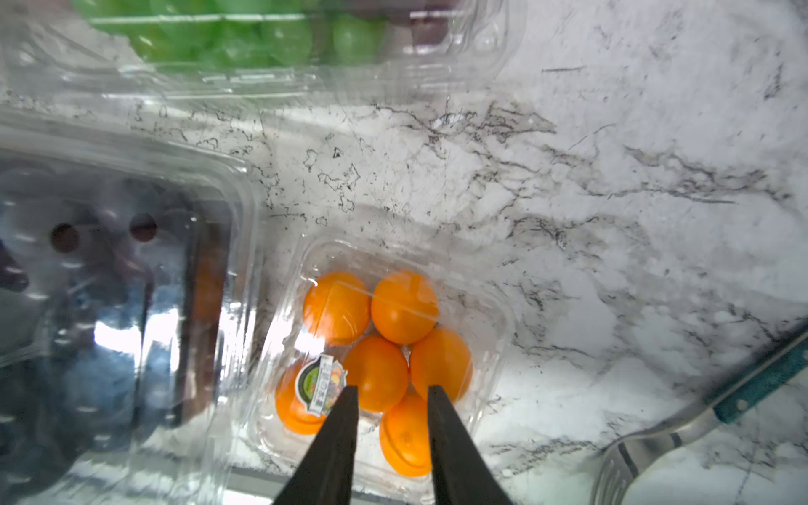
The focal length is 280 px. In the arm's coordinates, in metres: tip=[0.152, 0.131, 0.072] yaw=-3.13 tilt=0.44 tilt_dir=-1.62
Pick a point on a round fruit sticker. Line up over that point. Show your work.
Round fruit sticker: pixel (321, 377)
Going straight down, the gripper lands at: (393, 356)
Gap right in the picture ≈ -0.033 m
Gap up in the picture ≈ -0.007 m
Picture right, in the arm's axes = (cos(yaw), sin(yaw)) = (cos(-3.13), sin(-3.13)) = (-1.000, -0.012)
Picture up, in the arm's axes = (-sin(yaw), cos(yaw)) = (0.012, -1.000)
Move = gap right * picture right + gap up * picture up = -0.033 * (-1.000, -0.012) + (-0.007) * (0.012, -1.000) = (0.033, 0.007) m
New position = tip + move = (0.152, 0.131) + (0.033, 0.007) = (0.185, 0.138) m
Distance to move = sqrt(0.033^2 + 0.007^2) = 0.034 m
Lined up before the move (within 0.02 m)? 0.034 >= 0.02, so no
